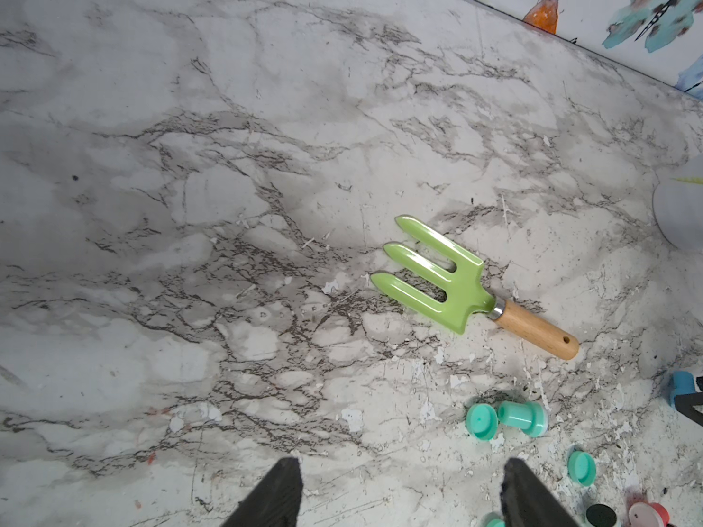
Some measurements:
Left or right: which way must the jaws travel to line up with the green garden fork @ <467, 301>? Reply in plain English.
That's right.
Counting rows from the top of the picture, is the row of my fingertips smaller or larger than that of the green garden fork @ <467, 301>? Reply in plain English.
The row number is larger for the fingertips.
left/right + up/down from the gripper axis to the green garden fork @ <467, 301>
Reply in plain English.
It's 0.060 m right and 0.044 m down.
